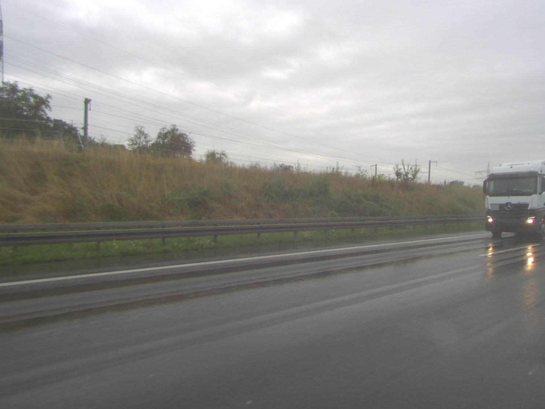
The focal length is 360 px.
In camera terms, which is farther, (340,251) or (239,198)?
(239,198)

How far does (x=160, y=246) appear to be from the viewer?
1180 centimetres

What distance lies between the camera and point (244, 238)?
13996 mm

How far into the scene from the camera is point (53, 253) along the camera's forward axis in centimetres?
1016

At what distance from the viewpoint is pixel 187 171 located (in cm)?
2036

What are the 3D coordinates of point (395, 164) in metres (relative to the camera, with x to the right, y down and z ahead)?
(12.12, -3.77, 35.27)

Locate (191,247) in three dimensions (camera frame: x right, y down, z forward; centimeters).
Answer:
(-271, 139, 1237)

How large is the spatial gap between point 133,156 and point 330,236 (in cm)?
1129

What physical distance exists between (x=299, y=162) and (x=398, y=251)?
18489mm

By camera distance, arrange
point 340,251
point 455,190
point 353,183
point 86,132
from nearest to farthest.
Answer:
1. point 340,251
2. point 353,183
3. point 86,132
4. point 455,190

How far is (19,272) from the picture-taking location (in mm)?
9631

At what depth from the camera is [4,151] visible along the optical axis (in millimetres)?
15477

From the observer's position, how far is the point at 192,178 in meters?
20.0

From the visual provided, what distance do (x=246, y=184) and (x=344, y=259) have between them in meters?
12.1

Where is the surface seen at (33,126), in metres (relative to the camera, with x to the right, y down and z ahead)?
(-40.27, -12.61, 62.71)

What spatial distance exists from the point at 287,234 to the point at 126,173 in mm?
8551

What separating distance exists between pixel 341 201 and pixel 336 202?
0.30 m

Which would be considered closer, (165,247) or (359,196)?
(165,247)

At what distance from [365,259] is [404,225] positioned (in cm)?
1320

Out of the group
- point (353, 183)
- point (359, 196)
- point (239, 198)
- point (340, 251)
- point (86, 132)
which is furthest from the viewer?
point (86, 132)

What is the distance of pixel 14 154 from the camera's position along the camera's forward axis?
52.0 feet

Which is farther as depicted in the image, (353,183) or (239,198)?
(353,183)

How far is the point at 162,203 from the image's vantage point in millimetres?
16423
